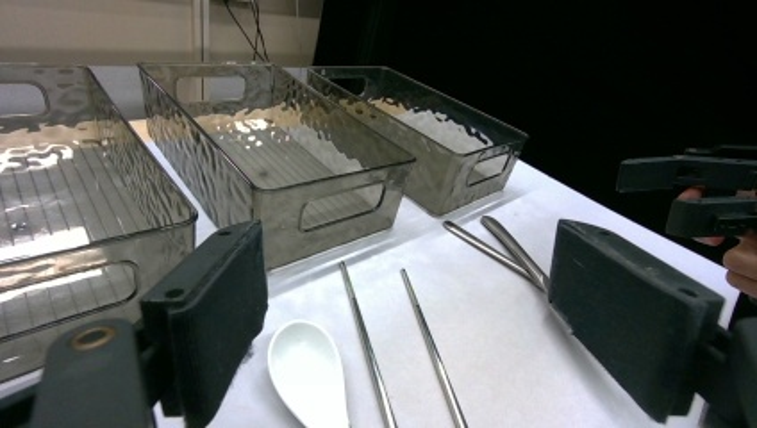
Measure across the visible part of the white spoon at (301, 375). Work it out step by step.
Real size ≈ 4.1 cm
Endpoints: (271, 379), (342, 371)
Apparent size = √((342 - 271)² + (379 - 371)²) = 71 px
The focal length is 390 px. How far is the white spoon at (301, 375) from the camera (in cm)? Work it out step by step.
Depth = focal length × real size / apparent size = 390 × 4.1 / 71 = 22.5 cm
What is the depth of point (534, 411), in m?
0.251
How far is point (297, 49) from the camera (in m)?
1.668
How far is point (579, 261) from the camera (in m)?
0.086
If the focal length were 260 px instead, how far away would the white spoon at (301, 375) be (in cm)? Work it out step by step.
Depth = focal length × real size / apparent size = 260 × 4.1 / 71 = 15.0 cm
